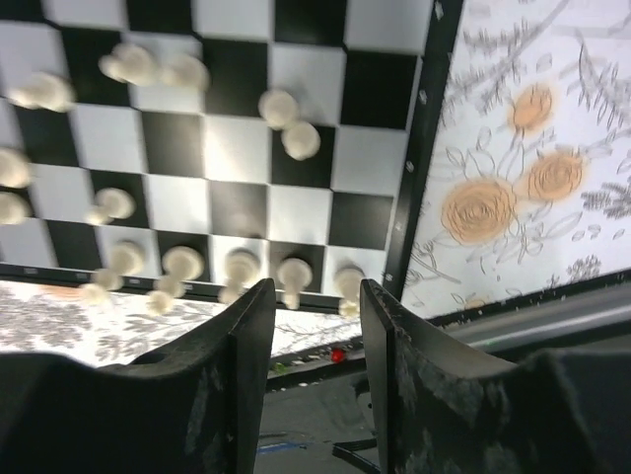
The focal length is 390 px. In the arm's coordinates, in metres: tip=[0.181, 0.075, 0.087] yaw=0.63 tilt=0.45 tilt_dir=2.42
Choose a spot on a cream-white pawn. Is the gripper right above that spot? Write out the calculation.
Cream-white pawn: pixel (294, 272)
Spot straight below the gripper: (327, 229)
Gap right in the picture ≈ -0.018 m
Gap up in the picture ≈ -0.023 m
Picture right, in the arm's axes = (cos(yaw), sin(yaw)) = (cos(0.63), sin(0.63)) = (0.808, 0.589)
Picture up, in the arm's axes = (-sin(yaw), cos(yaw)) = (-0.589, 0.808)
Move = gap right × picture right + gap up × picture up = -0.018 × (0.808, 0.589) + (-0.023) × (-0.589, 0.808) = (-0.001, -0.029) m
New position = tip + move = (0.181, 0.075) + (-0.001, -0.029) = (0.180, 0.046) m
Length of the move = √((-0.001)² + (-0.029)²) = 0.029 m
Lined up (within 0.02 m)? 0.029 ≥ 0.02, so no
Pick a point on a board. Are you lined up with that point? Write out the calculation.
Board: pixel (211, 178)
Spot straight below the gripper: (327, 229)
Gap right in the picture ≈ -0.059 m
Gap up in the picture ≈ 0.028 m
Picture right, in the arm's axes = (cos(yaw), sin(yaw)) = (cos(0.63), sin(0.63)) = (0.808, 0.589)
Picture up, in the arm's axes = (-sin(yaw), cos(yaw)) = (-0.589, 0.808)
Move = gap right × picture right + gap up × picture up = -0.059 × (0.808, 0.589) + 0.028 × (-0.589, 0.808) = (-0.064, -0.012) m
New position = tip + move = (0.181, 0.075) + (-0.064, -0.012) = (0.117, 0.063) m
Length of the move = √((-0.064)² + (-0.012)²) = 0.065 m
Lined up (within 0.02 m)? 0.065 ≥ 0.02, so no
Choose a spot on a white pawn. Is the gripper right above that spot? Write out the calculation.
White pawn: pixel (301, 138)
Spot straight below the gripper: (327, 229)
Gap right in the picture ≈ -0.011 m
Gap up in the picture ≈ 0.050 m
Picture right, in the arm's axes = (cos(yaw), sin(yaw)) = (cos(0.63), sin(0.63)) = (0.808, 0.589)
Picture up, in the arm's axes = (-sin(yaw), cos(yaw)) = (-0.589, 0.808)
Move = gap right × picture right + gap up × picture up = -0.011 × (0.808, 0.589) + 0.050 × (-0.589, 0.808) = (-0.038, 0.034) m
New position = tip + move = (0.181, 0.075) + (-0.038, 0.034) = (0.143, 0.109) m
Length of the move = √((-0.038)² + 0.034²) = 0.051 m
Lined up (within 0.02 m)? 0.051 ≥ 0.02, so no
